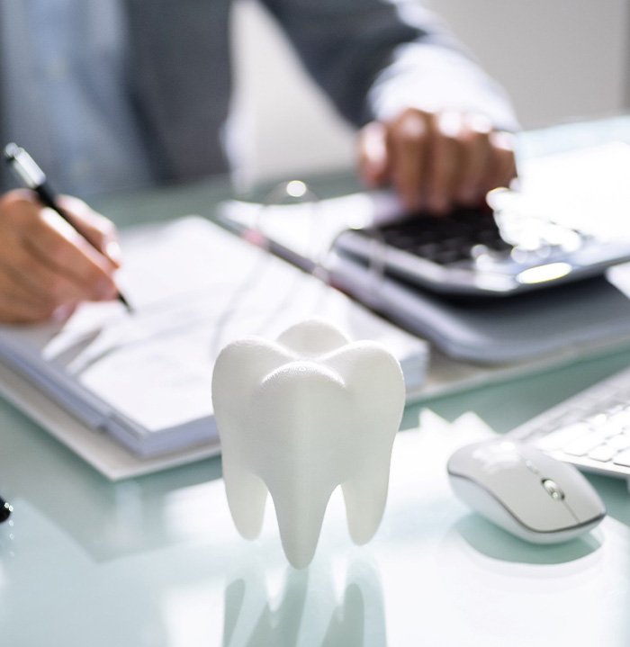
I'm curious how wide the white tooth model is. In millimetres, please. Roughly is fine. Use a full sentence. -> The real-world width of the white tooth model is close to 77 millimetres.
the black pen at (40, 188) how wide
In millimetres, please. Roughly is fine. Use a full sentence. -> For the black pen at (40, 188), the width is 9 millimetres.
